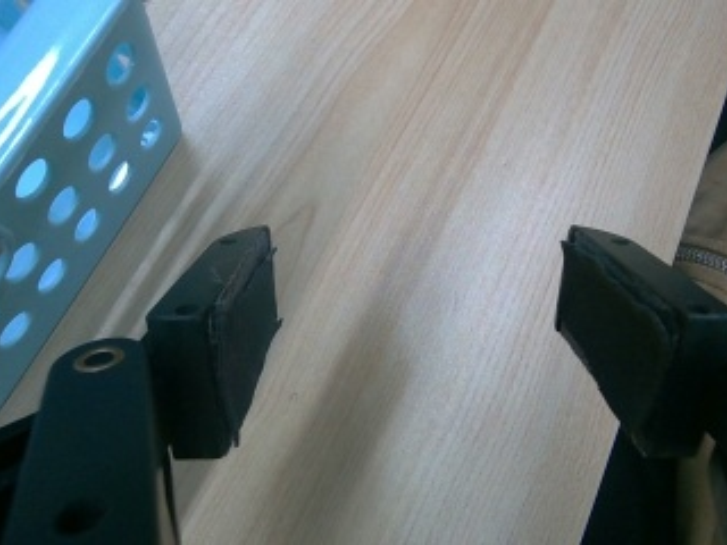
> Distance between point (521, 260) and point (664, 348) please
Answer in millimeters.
100 mm.
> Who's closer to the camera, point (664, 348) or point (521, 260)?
Point (664, 348).
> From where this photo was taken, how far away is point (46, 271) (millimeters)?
123 mm.
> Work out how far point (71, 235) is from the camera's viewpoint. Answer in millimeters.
125 mm.
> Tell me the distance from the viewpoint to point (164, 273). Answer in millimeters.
152 mm.
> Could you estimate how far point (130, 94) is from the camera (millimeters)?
117 mm.
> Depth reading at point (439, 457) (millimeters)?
151 mm.
